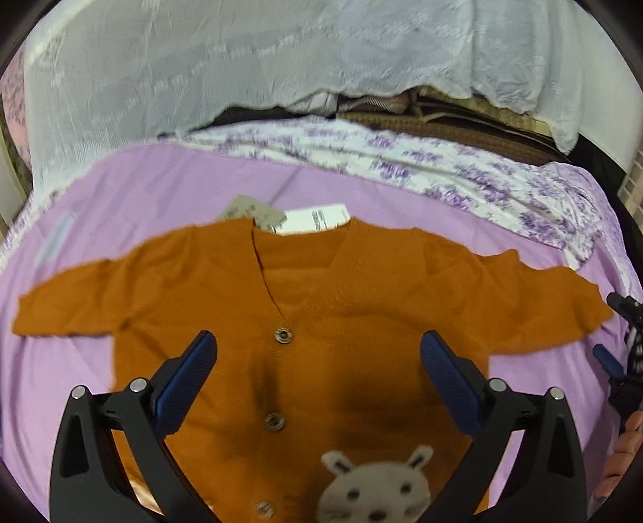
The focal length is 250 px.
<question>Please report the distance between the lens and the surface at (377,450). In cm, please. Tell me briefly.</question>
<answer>Its depth is about 12.0 cm.</answer>
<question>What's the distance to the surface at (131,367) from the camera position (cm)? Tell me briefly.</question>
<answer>The camera is 15.0 cm from the surface at (131,367).</answer>
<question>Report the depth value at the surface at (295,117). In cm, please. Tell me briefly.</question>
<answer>Its depth is about 51.1 cm.</answer>
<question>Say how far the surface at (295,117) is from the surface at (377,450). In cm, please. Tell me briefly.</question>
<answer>Around 61.4 cm.</answer>
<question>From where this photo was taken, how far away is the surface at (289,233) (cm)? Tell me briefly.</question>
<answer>Roughly 26.4 cm.</answer>
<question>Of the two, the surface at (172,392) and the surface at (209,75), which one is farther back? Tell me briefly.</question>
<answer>It would be the surface at (209,75).</answer>
